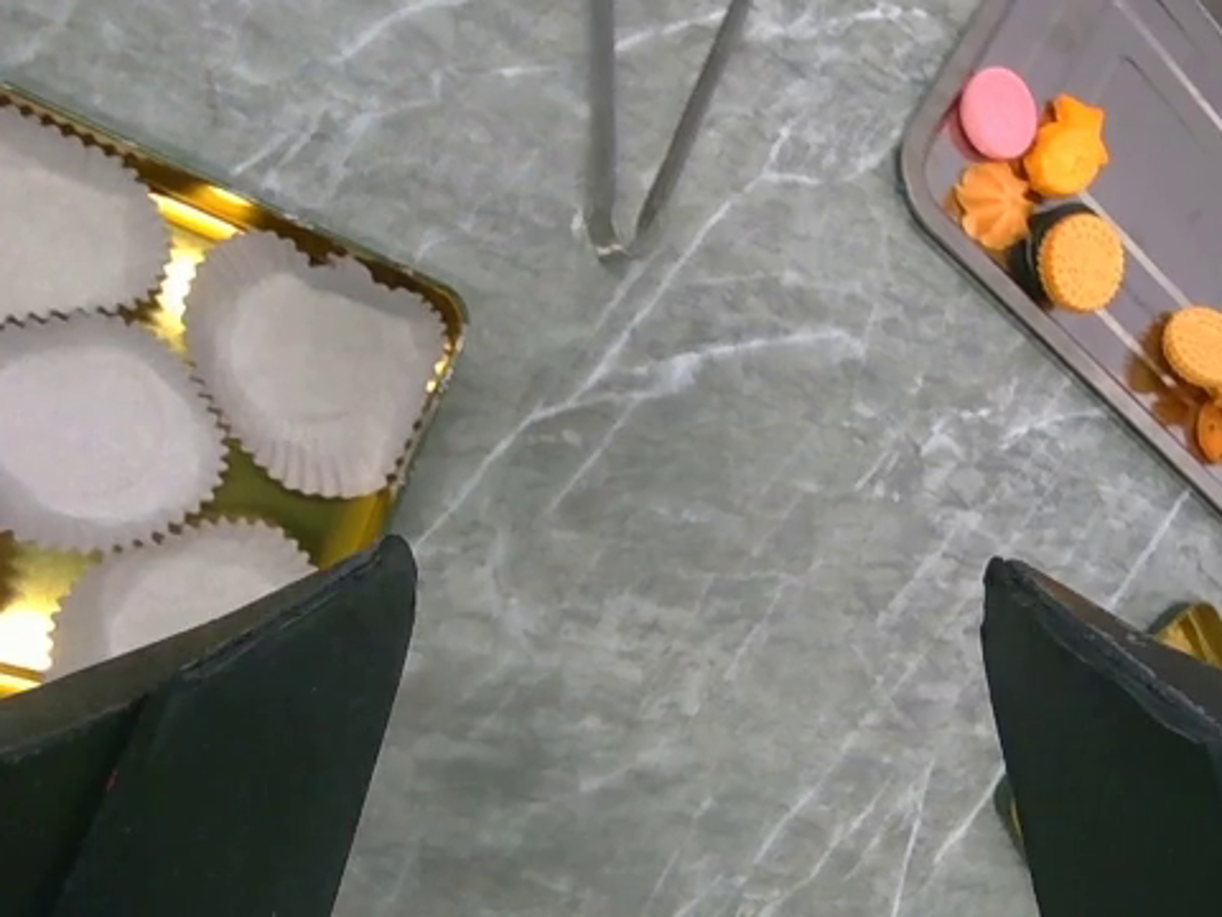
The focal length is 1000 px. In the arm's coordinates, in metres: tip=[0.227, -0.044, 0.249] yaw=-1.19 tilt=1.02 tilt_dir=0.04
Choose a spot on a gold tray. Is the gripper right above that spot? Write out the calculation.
Gold tray: pixel (1, 658)
Going straight down, the gripper lands at: (402, 527)
Offset right in the picture ≈ -0.117 m
Offset up in the picture ≈ -0.038 m
Picture right, in the arm's axes = (cos(yaw), sin(yaw)) = (cos(-1.19), sin(-1.19)) = (0.372, -0.928)
Picture up, in the arm's axes = (-sin(yaw), cos(yaw)) = (0.928, 0.372)
Move = offset right × picture right + offset up × picture up = -0.117 × (0.372, -0.928) + (-0.038) × (0.928, 0.372) = (-0.079, 0.094) m
Target = tip + move = (0.227, -0.044) + (-0.079, 0.094) = (0.148, 0.050) m
Length of the move = √((-0.079)² + 0.094²) = 0.123 m
Lined up (within 0.02 m)? 0.123 ≥ 0.02, so no
